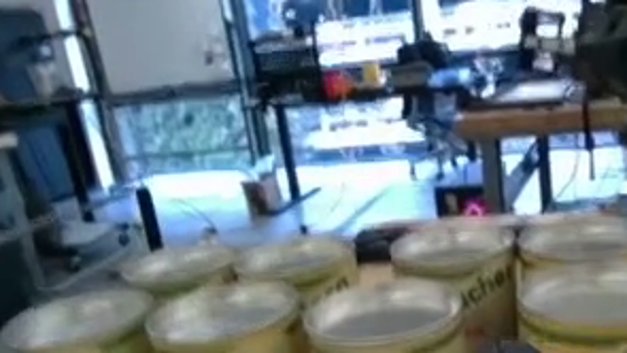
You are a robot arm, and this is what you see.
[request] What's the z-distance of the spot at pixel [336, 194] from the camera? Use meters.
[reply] approximately 4.615m
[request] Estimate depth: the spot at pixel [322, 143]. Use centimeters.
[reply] approximately 496.4cm
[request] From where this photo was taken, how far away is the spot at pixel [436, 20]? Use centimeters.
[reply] approximately 472.4cm
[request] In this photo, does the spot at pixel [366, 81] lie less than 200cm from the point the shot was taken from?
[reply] no
